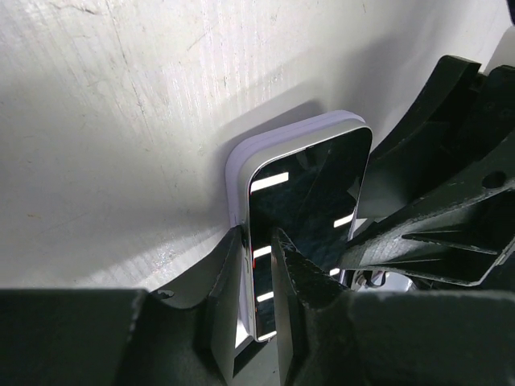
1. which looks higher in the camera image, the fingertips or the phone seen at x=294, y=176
The phone seen at x=294, y=176
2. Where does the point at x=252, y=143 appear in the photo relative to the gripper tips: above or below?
Above
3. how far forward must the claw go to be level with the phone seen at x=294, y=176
1.2 cm
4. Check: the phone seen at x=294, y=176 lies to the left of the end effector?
No
